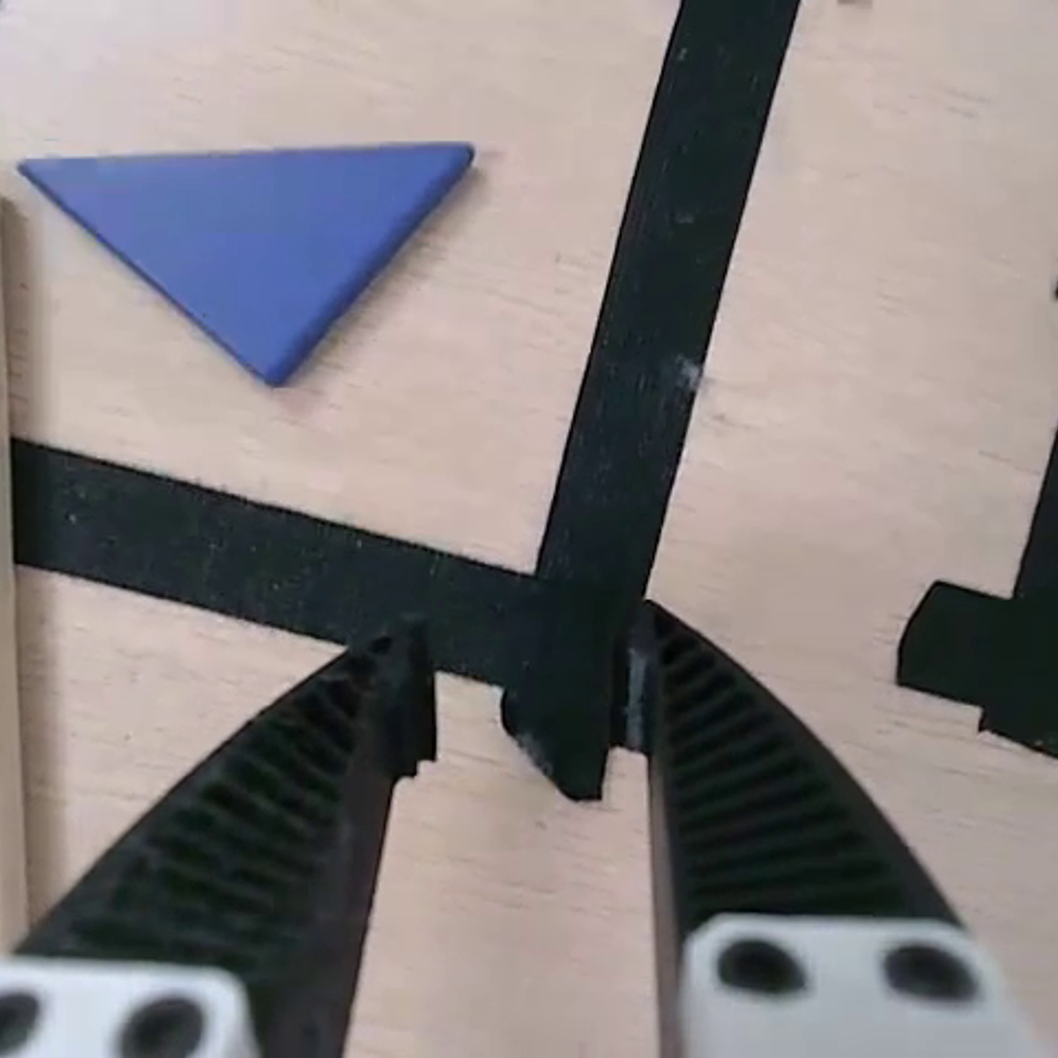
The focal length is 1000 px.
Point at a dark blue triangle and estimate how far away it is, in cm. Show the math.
Location: (256, 232)
Edge pixels: (246, 154), (255, 376)
Apparent span = sqrt((255 - 246)^2 + (376 - 154)^2) = 222 px
Physical span: about 3.3 cm
Depth = focal length * physical span / apparent span = 1000 * 3.3 / 222 = 14.9 cm
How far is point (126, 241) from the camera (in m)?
0.15
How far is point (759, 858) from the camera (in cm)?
8.9
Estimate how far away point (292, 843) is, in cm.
9.1
